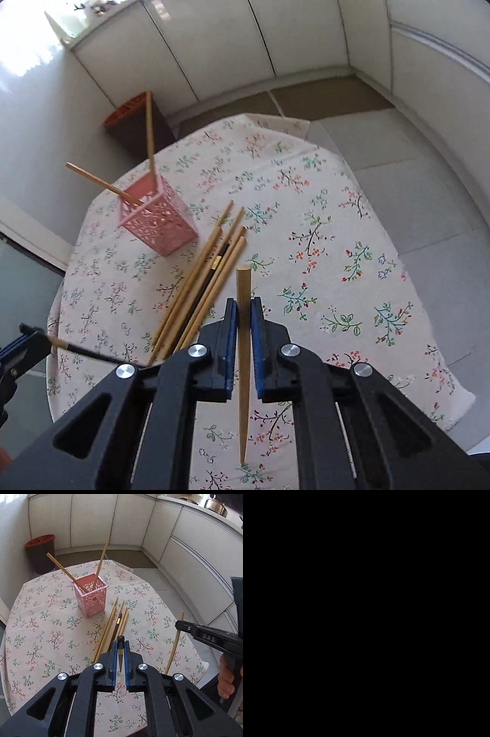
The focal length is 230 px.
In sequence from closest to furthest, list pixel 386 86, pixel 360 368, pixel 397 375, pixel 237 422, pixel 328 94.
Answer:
pixel 360 368, pixel 397 375, pixel 237 422, pixel 386 86, pixel 328 94

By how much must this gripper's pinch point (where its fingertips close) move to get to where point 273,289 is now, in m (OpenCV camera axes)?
(0.033, 0.014, 0.142)

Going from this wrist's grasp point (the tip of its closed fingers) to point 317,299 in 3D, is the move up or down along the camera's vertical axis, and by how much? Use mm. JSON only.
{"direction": "down", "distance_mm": 23}

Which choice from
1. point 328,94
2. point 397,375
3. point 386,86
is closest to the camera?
point 397,375

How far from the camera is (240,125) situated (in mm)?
429

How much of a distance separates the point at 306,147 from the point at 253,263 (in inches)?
8.79

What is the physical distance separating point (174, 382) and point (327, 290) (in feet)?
0.723

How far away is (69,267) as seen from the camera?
44.2 centimetres

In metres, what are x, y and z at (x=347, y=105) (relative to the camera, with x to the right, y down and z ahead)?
(0.443, -0.603, 0.798)

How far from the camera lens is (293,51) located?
80.3 centimetres

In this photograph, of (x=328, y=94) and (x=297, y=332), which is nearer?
(x=297, y=332)

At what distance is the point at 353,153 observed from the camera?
0.665m

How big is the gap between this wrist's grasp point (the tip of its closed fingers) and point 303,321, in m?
0.137

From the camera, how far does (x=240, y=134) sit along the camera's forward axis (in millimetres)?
424

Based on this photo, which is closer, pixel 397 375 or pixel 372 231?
pixel 397 375

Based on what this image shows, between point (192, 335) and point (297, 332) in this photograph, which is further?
point (192, 335)

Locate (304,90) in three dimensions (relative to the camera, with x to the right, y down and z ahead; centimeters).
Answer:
(29.3, -76.6, 93.8)

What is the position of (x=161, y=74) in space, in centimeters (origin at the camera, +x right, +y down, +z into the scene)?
(-39.7, -81.3, 83.5)

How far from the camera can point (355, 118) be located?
747 mm

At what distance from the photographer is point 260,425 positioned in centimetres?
19.6

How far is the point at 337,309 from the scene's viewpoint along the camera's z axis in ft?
0.772

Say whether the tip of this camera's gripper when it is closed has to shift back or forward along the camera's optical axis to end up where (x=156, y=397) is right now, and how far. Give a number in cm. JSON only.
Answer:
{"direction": "back", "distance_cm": 7.4}

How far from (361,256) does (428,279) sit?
35.3cm

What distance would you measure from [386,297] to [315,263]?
94mm

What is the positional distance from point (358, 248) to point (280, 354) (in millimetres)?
223

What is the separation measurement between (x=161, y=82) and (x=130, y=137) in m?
0.341

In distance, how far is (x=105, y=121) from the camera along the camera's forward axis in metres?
0.825
